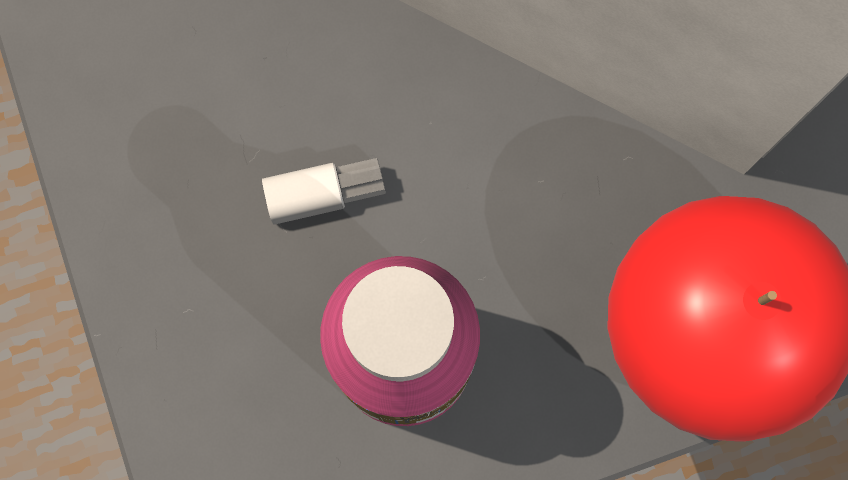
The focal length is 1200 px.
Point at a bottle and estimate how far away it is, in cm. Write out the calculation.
Pixel: (400, 339)
Opposite edges: (343, 280), (459, 396)
Span in the image = sqrt((459 - 343)^2 + (396 - 280)^2) = 164 px
Physical span: about 4.7 cm
Depth = focal length * physical span / span in the image = 1200 * 4.7 / 164 = 34.4 cm
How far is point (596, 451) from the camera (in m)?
0.407
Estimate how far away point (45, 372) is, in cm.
130.3
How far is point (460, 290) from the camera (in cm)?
34.9
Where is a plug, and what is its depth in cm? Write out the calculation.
Pixel: (320, 189)
Opposite edges: (266, 202), (381, 175)
Span in the image = sqrt((381 - 266)^2 + (202 - 175)^2) = 118 px
Physical span: about 4.0 cm
Depth = focal length * physical span / span in the image = 1200 * 4.0 / 118 = 40.7 cm
